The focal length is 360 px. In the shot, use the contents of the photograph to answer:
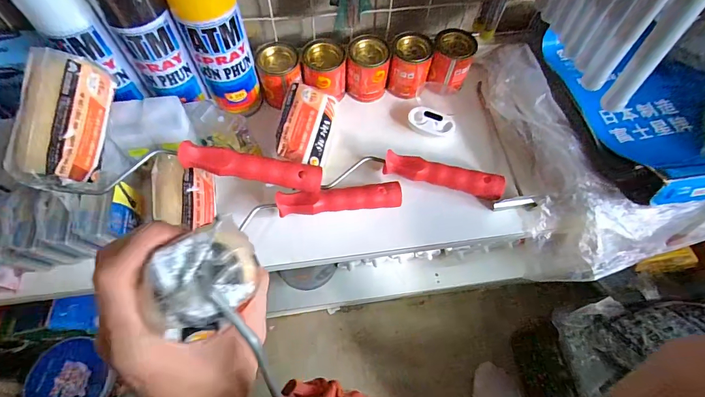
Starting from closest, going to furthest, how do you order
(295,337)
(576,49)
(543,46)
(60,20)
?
(60,20), (576,49), (543,46), (295,337)

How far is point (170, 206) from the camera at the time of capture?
1.232 feet

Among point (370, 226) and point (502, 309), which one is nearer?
point (370, 226)

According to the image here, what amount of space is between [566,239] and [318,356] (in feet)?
1.642

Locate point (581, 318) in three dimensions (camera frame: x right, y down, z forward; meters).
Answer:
(0.365, 0.191, 0.583)

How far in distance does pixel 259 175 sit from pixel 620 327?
1.823 feet

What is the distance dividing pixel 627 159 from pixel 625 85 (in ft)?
0.305

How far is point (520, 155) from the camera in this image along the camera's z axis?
1.483 ft

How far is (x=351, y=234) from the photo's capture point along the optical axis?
18.38 inches

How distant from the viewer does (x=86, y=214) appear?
36.2 cm

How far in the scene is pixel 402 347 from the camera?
729 millimetres

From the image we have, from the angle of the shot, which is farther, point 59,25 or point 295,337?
point 295,337

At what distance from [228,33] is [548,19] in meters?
0.372

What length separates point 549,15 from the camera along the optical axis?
435 millimetres

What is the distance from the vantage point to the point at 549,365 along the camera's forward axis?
577mm

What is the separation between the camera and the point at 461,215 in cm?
44.5

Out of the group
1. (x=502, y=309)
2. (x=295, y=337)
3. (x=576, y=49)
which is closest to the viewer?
(x=576, y=49)

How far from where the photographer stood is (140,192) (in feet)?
1.437

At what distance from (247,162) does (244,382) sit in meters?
0.223

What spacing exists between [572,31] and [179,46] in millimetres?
432

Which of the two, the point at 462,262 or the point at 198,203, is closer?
the point at 198,203

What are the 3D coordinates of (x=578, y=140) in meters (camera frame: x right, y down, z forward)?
(0.265, -0.068, 0.428)

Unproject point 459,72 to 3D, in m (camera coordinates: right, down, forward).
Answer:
(0.145, -0.169, 0.491)
